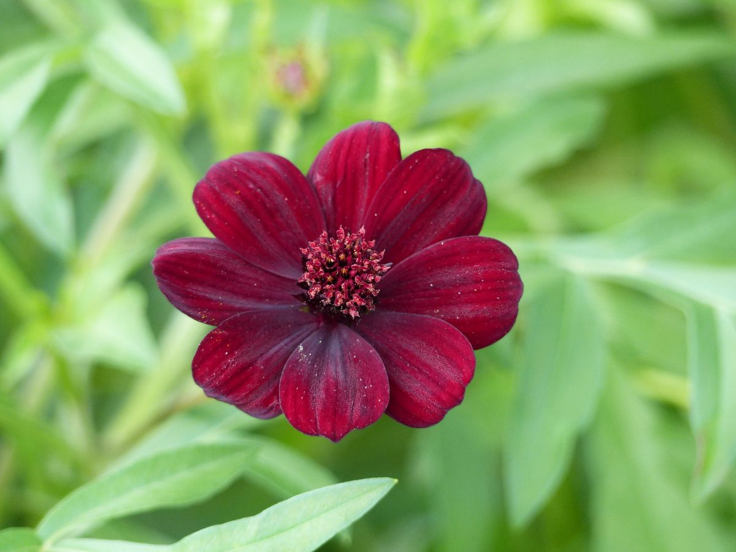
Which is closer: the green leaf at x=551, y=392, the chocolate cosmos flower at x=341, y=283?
chocolate cosmos flower
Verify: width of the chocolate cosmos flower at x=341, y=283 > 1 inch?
Yep.
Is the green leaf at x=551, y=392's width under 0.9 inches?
Yep.
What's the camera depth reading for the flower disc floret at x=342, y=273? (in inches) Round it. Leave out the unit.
5
